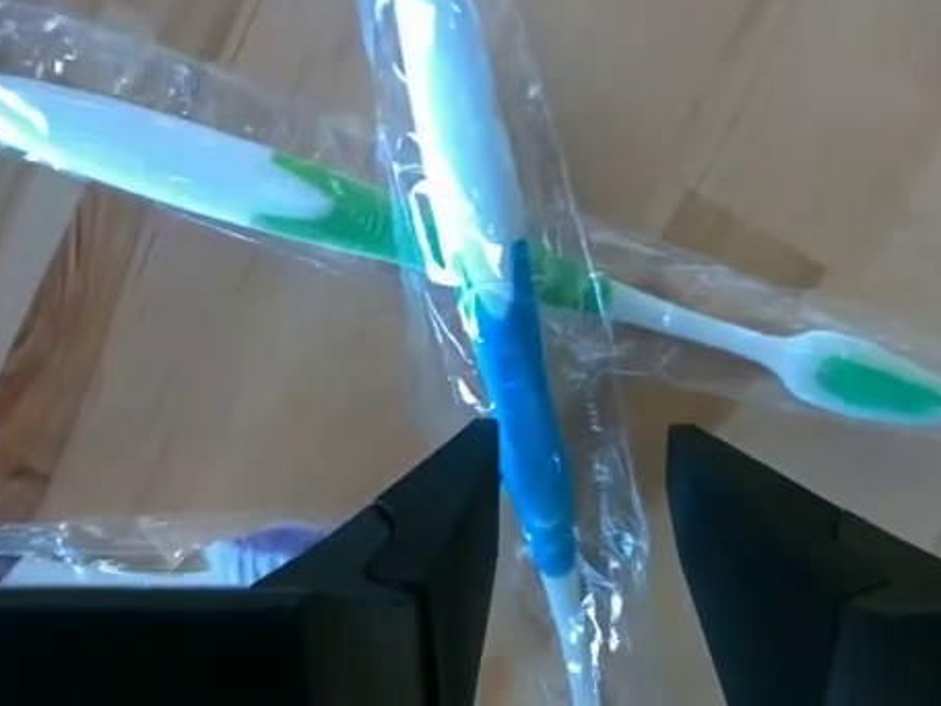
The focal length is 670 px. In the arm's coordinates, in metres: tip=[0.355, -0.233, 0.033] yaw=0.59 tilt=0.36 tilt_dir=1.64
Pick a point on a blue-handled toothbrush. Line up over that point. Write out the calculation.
Blue-handled toothbrush: pixel (512, 356)
Spot straight below the gripper: (573, 451)
Gap right in the image ≈ -0.011 m
Gap up in the image ≈ 0.017 m
Image right, in the arm's axes = (cos(yaw), sin(yaw)) = (cos(0.59), sin(0.59)) = (0.831, 0.556)
Image up, in the arm's axes = (-sin(yaw), cos(yaw)) = (-0.556, 0.831)
Move = gap right * image right + gap up * image up = -0.011 * (0.831, 0.556) + 0.017 * (-0.556, 0.831) = (-0.019, 0.008) m
New position = tip + move = (0.355, -0.233) + (-0.019, 0.008) = (0.336, -0.225) m
Length of the move = sqrt((-0.019)^2 + 0.008^2) = 0.021 m
Lined up already (within 0.02 m)? 0.021 >= 0.02, so no
